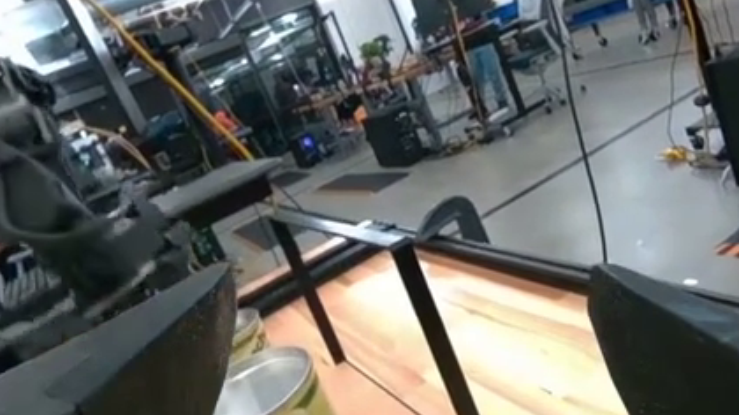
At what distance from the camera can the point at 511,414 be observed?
41.2cm

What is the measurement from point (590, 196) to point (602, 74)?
2723 mm

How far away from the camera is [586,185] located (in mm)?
3131

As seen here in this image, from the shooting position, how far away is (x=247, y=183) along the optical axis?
1.150 meters

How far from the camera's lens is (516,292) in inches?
22.68

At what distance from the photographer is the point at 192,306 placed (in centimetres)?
8.5

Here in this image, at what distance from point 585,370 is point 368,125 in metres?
4.880

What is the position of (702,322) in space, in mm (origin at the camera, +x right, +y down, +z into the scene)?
(46, 16, 80)

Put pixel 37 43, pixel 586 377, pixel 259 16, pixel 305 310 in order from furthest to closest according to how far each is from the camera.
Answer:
pixel 259 16 → pixel 37 43 → pixel 305 310 → pixel 586 377

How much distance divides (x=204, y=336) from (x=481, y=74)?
476.5 centimetres

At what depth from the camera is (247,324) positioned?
0.359 metres

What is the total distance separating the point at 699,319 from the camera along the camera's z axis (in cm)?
8.1

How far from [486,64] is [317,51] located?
1587mm

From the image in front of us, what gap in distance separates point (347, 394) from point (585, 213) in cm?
259.4

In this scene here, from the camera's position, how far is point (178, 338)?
3.17 inches

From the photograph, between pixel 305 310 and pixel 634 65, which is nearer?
pixel 305 310

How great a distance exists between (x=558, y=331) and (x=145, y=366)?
1.517ft

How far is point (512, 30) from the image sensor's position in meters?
4.512

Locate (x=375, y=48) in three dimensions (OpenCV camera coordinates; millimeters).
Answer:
(56, -1415, 5015)

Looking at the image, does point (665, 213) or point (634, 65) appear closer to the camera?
point (665, 213)

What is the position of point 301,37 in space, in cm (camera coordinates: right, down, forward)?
(-62.3, -156.4, 519.1)

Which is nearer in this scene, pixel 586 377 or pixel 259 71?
pixel 586 377

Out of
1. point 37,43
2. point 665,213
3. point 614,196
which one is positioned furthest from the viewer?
point 37,43
